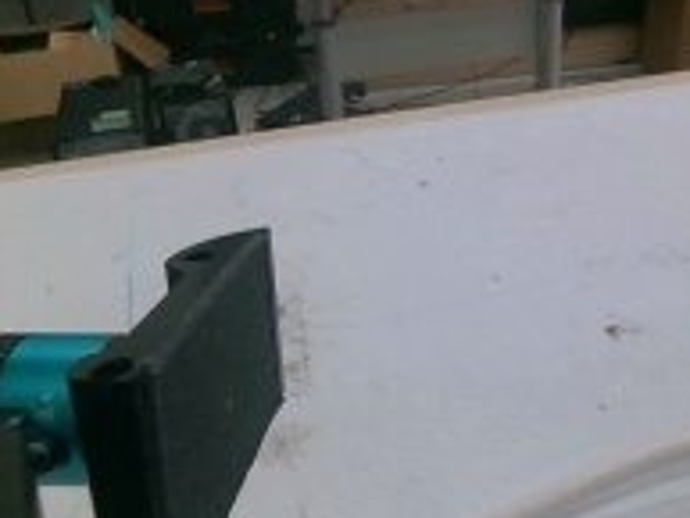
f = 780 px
How far does the point at (166,476) lie from the point of view of this shot in cm? A rough figure will do. -> ~7 cm
Which of the point at (294,37) and the point at (484,312) is at the front, depth-wise? -> The point at (484,312)
How far is the point at (370,41) from me, looking through this camera in cm? A rough figure will do. -> ~191 cm
Tell me how far into the scene the point at (570,12) sits, measured from the camera. [cm] A rough figure will do. -> ~257 cm
What is the depth value of the point at (312,334) in cm? A rough figure will do. -> ~30 cm
I want to know how far the point at (244,162) is from the camera. [cm] A rough figure will do. -> ~46 cm
